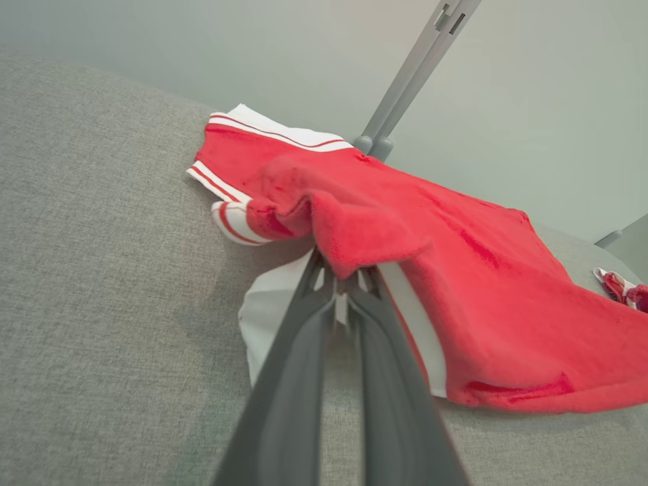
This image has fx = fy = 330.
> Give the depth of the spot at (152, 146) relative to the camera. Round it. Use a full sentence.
In camera coordinates, the spot at (152, 146) has a depth of 23 centimetres.
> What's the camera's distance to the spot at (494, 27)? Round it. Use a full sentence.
The range from the camera to the spot at (494, 27) is 53 centimetres.
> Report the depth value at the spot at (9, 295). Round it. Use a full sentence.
The camera is separated from the spot at (9, 295) by 14 centimetres.
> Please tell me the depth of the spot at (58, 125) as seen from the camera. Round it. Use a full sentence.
The distance between the lens and the spot at (58, 125) is 21 centimetres.
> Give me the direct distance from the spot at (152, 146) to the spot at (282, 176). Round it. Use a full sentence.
The distance from the spot at (152, 146) to the spot at (282, 176) is 9 centimetres.
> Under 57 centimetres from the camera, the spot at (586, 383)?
Yep
